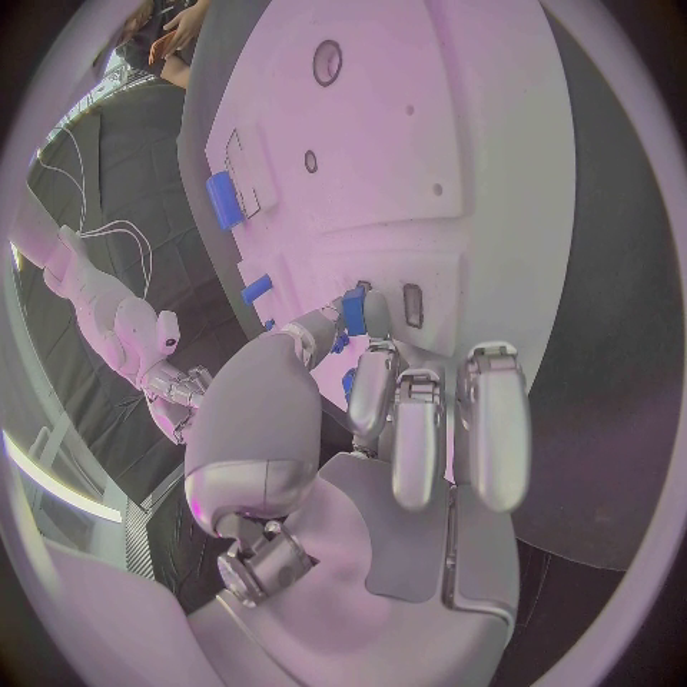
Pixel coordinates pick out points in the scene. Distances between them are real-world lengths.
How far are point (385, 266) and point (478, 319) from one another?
60mm

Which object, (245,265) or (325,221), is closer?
(325,221)

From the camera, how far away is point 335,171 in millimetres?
99

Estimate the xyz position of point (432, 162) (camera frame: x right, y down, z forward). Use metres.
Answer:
(0.037, -0.064, 0.065)

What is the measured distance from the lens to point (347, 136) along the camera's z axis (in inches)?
3.24

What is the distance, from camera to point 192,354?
0.893 metres

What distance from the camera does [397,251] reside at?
10.6cm

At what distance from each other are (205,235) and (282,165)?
0.509m

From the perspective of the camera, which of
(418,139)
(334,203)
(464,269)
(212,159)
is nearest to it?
(418,139)

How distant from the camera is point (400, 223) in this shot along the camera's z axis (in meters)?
0.098

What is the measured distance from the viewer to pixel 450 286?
0.089m

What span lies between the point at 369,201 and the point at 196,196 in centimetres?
53.5

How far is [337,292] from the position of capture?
0.521 feet

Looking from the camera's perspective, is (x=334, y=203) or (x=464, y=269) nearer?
(x=464, y=269)

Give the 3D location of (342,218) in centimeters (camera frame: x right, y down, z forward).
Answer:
(-0.3, -6.6, 11.4)

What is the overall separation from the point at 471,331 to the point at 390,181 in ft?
0.263

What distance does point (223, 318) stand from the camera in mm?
1016

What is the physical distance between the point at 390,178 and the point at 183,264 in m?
1.096

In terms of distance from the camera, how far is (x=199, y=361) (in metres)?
0.920

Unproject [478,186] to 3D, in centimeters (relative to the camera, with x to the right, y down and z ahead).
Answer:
(5.7, -5.5, 6.2)

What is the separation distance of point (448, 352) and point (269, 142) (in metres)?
0.189

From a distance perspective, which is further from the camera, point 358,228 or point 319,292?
point 319,292

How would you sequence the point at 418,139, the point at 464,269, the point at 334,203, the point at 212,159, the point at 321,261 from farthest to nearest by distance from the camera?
the point at 212,159 > the point at 321,261 > the point at 334,203 > the point at 464,269 > the point at 418,139
